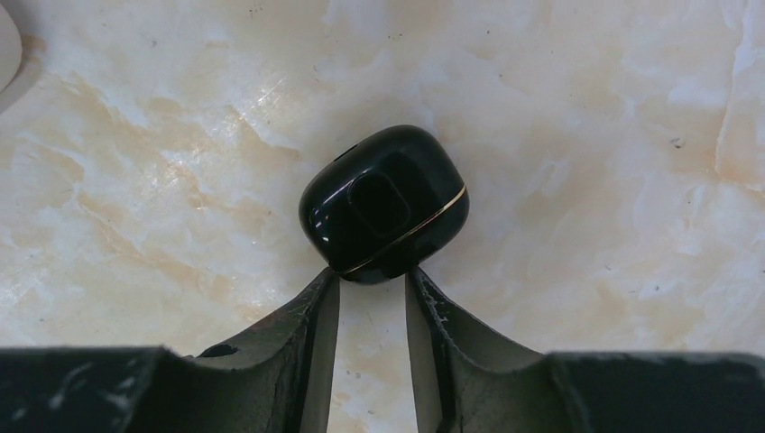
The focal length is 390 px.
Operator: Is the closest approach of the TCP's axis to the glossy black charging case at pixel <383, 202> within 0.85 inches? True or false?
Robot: false
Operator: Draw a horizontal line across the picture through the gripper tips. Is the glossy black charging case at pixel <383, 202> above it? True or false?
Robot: true
